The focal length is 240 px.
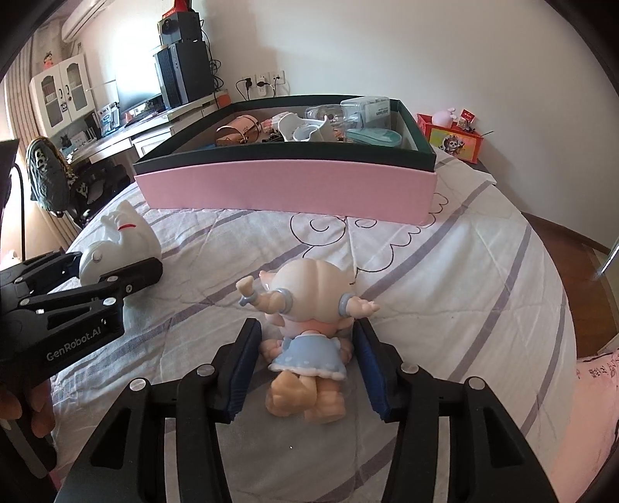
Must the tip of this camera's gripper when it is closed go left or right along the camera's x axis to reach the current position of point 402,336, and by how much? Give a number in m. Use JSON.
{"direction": "right", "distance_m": 0.048}

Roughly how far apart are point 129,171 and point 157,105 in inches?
35.94

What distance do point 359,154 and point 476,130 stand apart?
4.635ft

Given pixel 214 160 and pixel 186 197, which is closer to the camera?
pixel 214 160

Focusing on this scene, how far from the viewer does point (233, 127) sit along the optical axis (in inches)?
9.79

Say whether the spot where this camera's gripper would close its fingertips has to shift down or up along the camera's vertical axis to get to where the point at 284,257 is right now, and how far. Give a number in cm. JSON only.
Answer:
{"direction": "up", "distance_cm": 4.1}

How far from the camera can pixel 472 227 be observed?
0.517 ft

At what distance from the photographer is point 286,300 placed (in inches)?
3.77

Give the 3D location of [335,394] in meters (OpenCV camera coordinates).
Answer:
(0.011, 0.049, 0.081)

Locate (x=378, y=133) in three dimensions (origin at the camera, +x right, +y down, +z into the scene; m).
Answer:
(0.076, -0.138, 0.214)

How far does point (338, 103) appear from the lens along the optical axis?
29.7 centimetres

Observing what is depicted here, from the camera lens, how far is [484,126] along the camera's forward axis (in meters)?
0.896

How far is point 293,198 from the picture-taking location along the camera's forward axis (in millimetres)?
178

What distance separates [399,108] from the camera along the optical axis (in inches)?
10.40

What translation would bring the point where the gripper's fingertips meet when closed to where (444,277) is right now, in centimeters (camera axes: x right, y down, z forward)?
(8.5, -2.9, 0.1)

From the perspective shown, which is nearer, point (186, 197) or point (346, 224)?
point (346, 224)

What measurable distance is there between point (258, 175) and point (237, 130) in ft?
0.446

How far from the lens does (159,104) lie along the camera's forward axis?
1.073 m

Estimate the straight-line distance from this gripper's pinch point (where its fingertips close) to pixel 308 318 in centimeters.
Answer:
3.5

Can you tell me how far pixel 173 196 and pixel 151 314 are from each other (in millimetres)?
128

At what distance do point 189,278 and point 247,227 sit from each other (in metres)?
0.059

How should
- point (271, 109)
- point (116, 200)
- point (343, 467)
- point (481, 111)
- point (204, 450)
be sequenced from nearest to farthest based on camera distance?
point (204, 450) < point (343, 467) < point (116, 200) < point (271, 109) < point (481, 111)

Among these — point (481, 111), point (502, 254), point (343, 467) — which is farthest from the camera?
point (481, 111)

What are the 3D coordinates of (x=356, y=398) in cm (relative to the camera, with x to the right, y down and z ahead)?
(2.3, 6.0, 9.3)

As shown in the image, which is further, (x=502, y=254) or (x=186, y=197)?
(x=186, y=197)

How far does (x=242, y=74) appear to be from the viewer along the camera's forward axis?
1.009 metres

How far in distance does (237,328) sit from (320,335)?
51 mm
